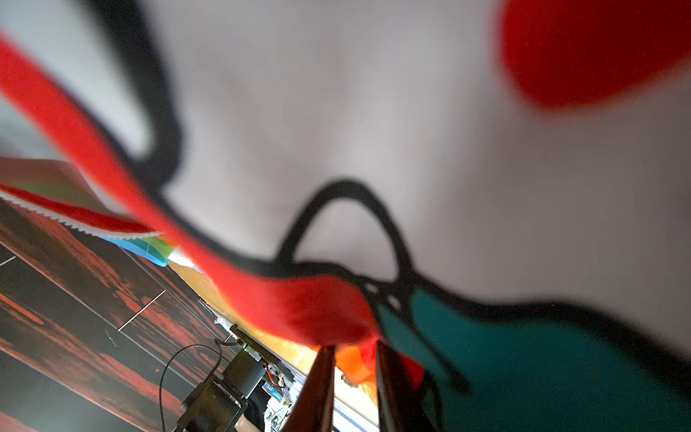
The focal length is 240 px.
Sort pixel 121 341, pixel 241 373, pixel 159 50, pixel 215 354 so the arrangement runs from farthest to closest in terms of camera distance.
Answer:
1. pixel 215 354
2. pixel 121 341
3. pixel 241 373
4. pixel 159 50

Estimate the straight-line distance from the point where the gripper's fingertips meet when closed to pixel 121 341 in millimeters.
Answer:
758

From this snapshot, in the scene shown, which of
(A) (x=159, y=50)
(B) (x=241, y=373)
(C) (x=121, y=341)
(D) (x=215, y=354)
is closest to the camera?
(A) (x=159, y=50)

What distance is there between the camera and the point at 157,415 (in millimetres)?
610

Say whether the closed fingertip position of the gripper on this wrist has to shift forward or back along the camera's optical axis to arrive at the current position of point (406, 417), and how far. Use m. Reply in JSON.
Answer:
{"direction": "back", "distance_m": 0.035}

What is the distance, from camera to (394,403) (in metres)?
0.064

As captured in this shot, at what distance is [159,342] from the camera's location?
61.8cm

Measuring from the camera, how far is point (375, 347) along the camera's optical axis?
0.296 ft

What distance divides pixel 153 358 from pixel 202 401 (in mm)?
349

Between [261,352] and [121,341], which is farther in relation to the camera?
[121,341]

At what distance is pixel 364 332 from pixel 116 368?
78.5 centimetres

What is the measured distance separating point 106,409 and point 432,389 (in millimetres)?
832

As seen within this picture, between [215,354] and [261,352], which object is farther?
[215,354]

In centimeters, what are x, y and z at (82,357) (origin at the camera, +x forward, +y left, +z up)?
(52.4, 58.5, -29.2)

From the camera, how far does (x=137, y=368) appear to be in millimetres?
587

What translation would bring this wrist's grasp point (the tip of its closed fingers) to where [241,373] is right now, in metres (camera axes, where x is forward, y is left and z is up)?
(0.348, 0.202, -0.224)

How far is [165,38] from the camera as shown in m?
0.043

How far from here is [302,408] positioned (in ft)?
0.210

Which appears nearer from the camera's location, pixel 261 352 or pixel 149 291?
pixel 261 352

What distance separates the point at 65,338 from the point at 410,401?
30.97 inches

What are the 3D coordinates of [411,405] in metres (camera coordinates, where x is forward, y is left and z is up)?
(0.062, -0.015, -0.046)

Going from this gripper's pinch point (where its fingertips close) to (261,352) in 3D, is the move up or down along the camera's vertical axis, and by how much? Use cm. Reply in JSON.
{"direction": "down", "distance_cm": 19.1}

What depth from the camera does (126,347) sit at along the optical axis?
0.574 metres

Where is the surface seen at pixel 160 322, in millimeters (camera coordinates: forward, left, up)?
(621, 495, -263)

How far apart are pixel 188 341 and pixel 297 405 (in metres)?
0.794

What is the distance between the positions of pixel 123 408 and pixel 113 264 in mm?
317

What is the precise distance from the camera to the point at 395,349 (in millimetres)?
82
